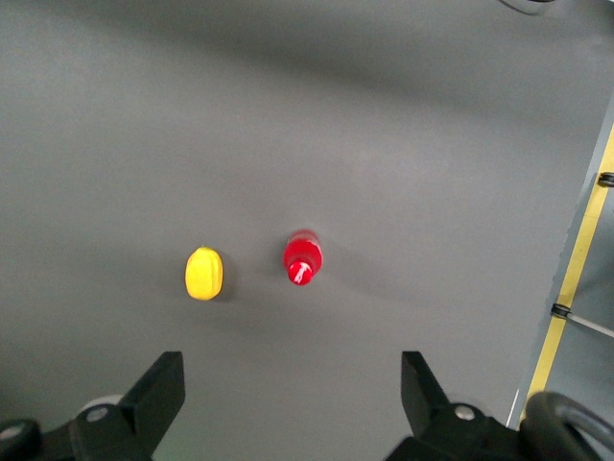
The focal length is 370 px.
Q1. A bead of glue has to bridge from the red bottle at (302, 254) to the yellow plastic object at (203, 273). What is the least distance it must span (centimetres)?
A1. 11

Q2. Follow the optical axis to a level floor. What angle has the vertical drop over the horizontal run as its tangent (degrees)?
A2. 83

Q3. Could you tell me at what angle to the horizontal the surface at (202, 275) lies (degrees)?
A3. 4

